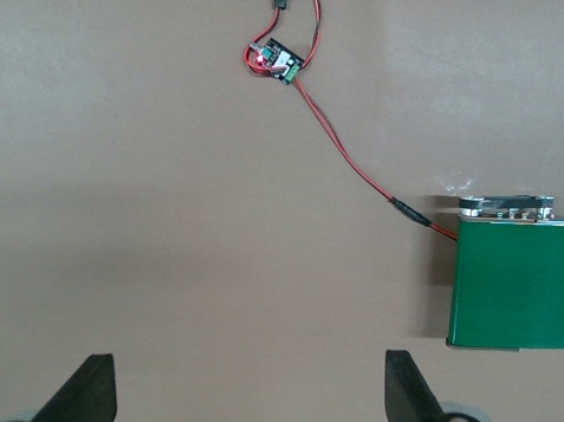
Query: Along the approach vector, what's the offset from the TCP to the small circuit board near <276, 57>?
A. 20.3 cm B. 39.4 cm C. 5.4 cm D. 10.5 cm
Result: B. 39.4 cm
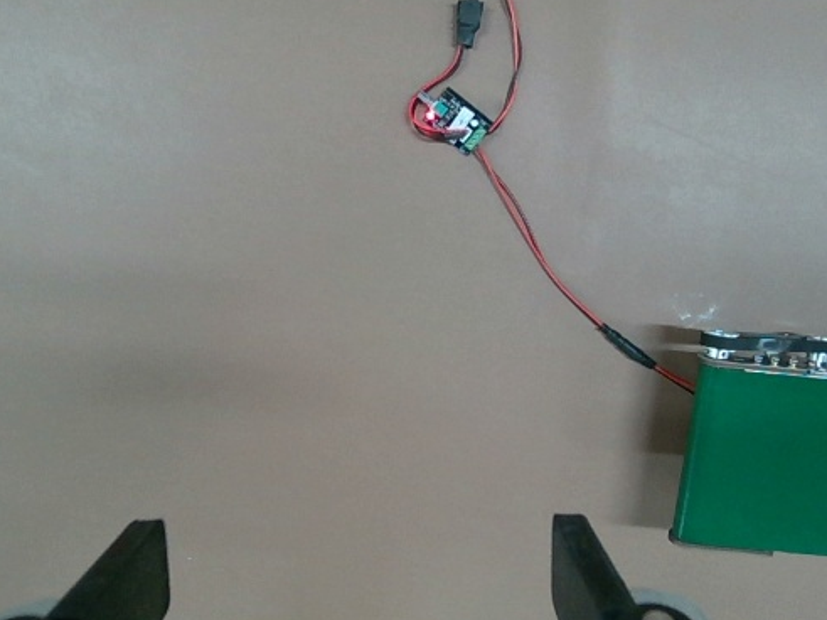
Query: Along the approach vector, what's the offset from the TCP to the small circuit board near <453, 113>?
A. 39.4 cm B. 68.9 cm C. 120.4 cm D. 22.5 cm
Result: A. 39.4 cm
